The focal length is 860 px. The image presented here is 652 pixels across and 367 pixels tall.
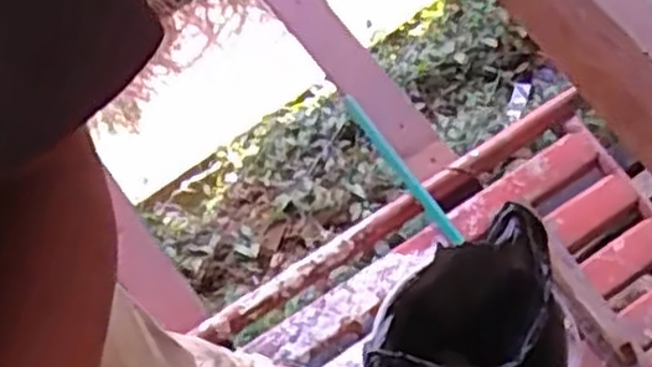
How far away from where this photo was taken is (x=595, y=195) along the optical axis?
1.498 m

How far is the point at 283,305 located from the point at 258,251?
5.020ft

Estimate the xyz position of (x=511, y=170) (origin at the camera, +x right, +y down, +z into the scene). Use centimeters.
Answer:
(33.1, -2.4, 153.0)

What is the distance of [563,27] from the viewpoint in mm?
914

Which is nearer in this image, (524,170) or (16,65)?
(16,65)

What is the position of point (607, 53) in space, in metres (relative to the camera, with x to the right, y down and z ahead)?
(0.302, -0.139, 0.918)

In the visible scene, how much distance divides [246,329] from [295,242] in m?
1.486

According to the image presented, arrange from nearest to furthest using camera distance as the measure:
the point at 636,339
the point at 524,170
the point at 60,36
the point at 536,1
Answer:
the point at 60,36
the point at 536,1
the point at 636,339
the point at 524,170

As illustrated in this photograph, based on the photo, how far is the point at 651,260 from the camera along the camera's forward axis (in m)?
1.439

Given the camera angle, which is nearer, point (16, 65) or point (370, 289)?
point (16, 65)

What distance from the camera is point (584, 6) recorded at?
35.93 inches

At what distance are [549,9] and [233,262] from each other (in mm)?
2155

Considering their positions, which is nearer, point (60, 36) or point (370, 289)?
point (60, 36)

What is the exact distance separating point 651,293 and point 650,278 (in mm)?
36

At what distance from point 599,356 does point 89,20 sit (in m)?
1.159

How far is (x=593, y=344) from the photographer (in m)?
1.340

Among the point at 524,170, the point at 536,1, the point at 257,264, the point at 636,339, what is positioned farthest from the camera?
the point at 257,264

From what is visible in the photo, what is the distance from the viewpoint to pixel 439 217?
1.477m

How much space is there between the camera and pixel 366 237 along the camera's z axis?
1.463 meters

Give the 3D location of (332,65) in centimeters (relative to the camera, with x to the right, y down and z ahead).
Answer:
(1.7, -22.8, 173.2)

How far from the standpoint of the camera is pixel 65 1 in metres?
0.345

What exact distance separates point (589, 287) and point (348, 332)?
16.16 inches

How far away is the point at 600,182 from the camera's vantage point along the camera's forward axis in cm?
151.1
